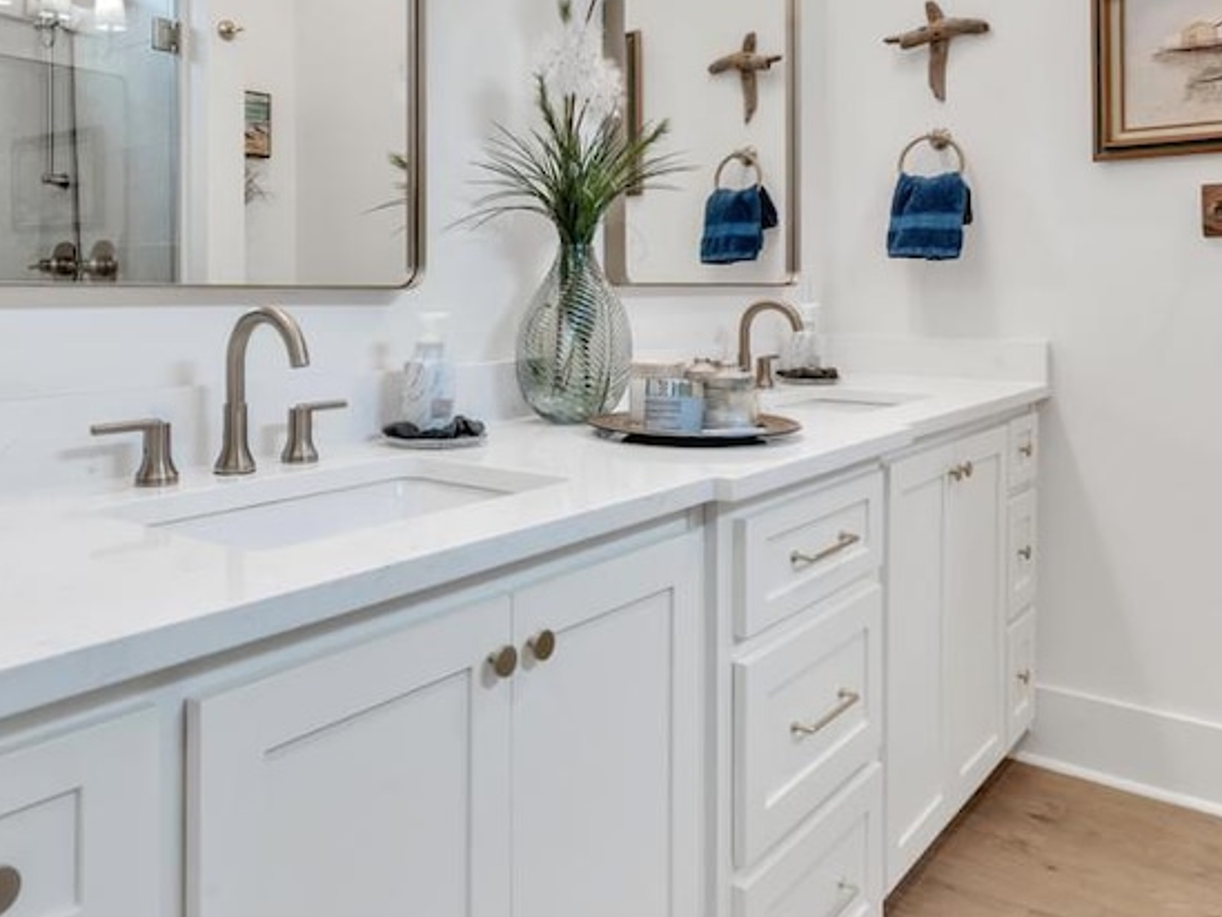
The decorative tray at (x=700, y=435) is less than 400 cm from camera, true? Yes
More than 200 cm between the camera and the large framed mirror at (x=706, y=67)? Yes
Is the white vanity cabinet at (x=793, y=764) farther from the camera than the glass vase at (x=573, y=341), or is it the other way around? The glass vase
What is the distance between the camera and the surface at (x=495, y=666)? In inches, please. 46.7 in
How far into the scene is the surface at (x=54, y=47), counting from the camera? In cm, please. 139.1 cm
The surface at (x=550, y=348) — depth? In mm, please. 1895 mm
